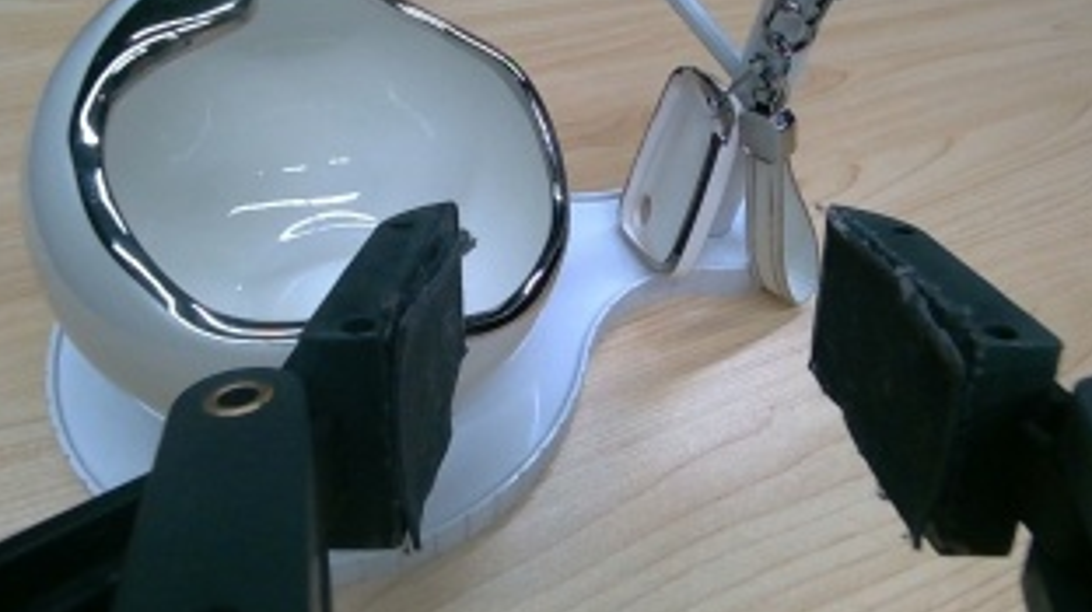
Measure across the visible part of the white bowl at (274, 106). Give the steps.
Real size ~ 13.1 cm
Opposite edges: (27, 190), (558, 159)
Size in pixels = sqrt((558 - 27)**2 + (190 - 159)**2) = 532 px
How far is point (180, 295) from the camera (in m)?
0.15
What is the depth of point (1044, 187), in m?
0.36
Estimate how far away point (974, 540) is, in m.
0.07
